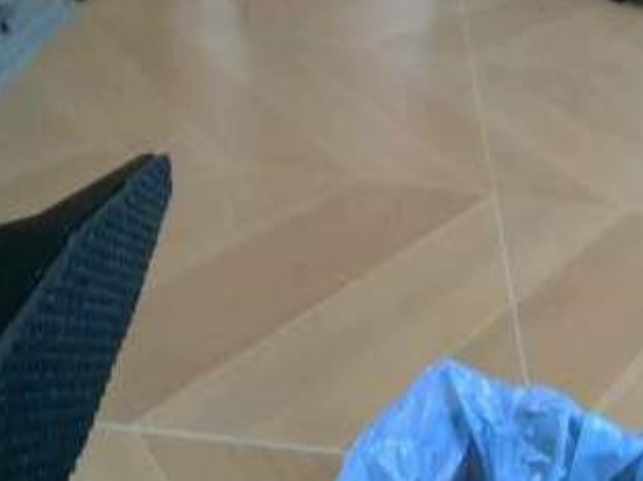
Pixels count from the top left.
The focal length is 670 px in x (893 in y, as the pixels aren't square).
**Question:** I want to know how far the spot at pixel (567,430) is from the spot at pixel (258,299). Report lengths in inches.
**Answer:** 19.8 inches.

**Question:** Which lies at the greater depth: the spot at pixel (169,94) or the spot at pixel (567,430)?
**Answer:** The spot at pixel (169,94).

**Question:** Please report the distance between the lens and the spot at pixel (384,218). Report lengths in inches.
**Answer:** 36.9 inches.

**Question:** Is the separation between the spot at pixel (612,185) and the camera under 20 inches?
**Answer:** No.

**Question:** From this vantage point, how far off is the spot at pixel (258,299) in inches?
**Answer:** 32.2 inches.

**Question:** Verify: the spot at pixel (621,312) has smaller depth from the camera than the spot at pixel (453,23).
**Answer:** Yes.

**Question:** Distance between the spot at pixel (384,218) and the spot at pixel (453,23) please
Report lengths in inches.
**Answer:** 25.6 inches.

